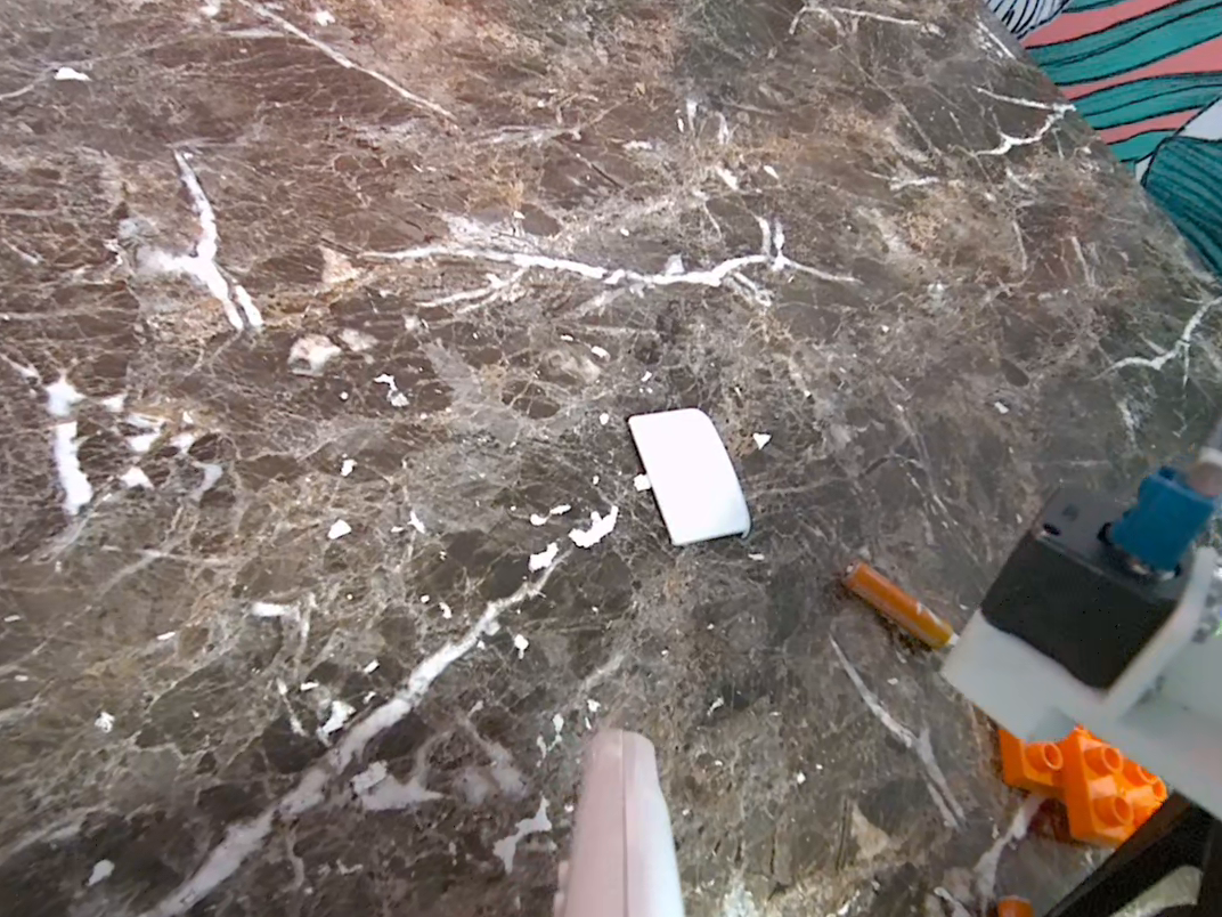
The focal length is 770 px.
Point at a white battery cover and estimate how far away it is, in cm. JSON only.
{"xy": [689, 477], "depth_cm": 27.0}
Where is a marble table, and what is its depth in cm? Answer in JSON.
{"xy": [145, 503], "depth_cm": 20.2}
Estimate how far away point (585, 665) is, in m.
0.229
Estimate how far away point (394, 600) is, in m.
0.216
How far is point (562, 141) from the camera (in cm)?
33.2
